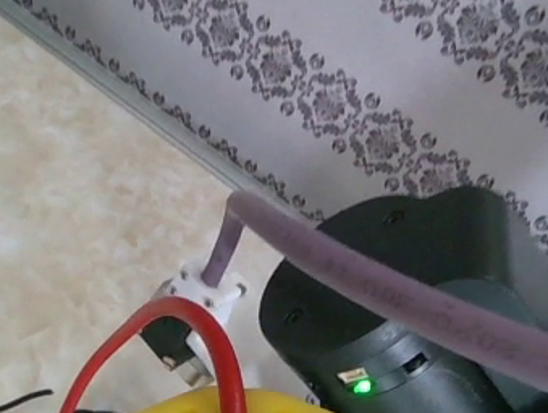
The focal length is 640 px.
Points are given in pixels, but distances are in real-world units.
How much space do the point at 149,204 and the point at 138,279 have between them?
0.243 feet

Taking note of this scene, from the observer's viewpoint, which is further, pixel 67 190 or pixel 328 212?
pixel 328 212

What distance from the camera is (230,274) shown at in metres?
0.280

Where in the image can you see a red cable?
(185, 308)

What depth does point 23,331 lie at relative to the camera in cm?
37.8

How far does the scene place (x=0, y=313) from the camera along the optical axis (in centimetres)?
37.9

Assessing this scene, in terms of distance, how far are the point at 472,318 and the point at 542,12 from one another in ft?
1.464

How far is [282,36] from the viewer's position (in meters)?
0.566

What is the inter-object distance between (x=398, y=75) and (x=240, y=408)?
0.492 m

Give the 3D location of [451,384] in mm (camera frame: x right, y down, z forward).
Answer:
(43, 43, 158)

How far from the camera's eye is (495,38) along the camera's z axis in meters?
0.497

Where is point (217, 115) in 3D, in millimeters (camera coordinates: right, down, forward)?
(-57, -91, 635)

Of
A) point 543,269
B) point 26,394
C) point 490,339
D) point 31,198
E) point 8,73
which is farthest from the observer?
point 8,73

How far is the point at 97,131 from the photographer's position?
0.523m

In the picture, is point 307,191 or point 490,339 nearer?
point 490,339

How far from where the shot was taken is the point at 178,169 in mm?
540

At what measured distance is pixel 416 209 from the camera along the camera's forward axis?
0.173 meters

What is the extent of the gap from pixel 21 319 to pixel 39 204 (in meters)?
0.096
